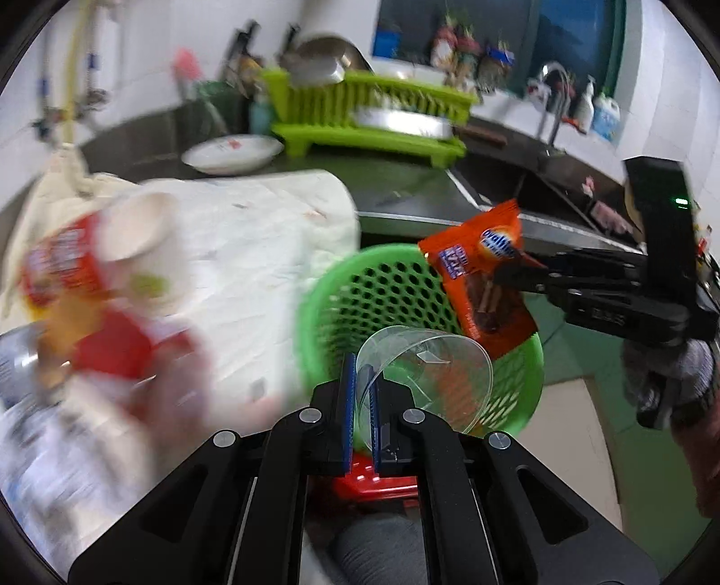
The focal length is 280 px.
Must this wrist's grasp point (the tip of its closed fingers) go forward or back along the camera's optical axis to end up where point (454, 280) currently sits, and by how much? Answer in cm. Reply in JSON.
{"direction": "forward", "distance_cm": 7.1}

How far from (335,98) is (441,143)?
0.729ft

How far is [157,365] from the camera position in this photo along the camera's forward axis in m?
0.100

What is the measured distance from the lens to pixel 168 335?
0.112 m

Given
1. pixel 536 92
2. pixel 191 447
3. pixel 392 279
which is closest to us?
pixel 191 447

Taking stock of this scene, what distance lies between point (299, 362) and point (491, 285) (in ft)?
0.540

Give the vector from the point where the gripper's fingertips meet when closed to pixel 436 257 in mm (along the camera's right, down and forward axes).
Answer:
(57, -60, 74)

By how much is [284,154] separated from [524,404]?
56.7 centimetres

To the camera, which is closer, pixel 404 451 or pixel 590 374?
pixel 404 451

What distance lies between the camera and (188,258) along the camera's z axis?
9.43 inches

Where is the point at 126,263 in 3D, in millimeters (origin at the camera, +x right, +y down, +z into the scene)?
(-149, -17, 129)

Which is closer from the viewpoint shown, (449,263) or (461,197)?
(449,263)

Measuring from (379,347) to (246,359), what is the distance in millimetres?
104

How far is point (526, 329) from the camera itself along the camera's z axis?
0.191m

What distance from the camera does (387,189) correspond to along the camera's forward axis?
424 mm

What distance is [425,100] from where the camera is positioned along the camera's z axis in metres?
0.421

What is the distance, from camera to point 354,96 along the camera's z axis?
1.353ft

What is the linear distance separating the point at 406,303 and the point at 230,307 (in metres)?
0.271

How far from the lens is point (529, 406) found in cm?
21.7

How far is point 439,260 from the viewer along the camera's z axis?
0.204 m

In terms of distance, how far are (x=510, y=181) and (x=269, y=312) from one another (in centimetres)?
91.4

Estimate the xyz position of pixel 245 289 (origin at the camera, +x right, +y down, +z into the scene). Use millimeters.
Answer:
(-100, -1, 224)

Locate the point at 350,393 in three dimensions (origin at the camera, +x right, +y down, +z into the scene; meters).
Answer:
(-0.004, 0.036, 0.093)

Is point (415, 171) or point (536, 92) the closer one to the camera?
point (415, 171)

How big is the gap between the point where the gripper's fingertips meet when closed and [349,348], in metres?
0.301

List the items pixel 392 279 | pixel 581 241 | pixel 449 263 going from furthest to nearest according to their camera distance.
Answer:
pixel 581 241 → pixel 392 279 → pixel 449 263

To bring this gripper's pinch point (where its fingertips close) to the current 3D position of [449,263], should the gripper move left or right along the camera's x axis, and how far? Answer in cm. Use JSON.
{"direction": "right", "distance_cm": 6.6}
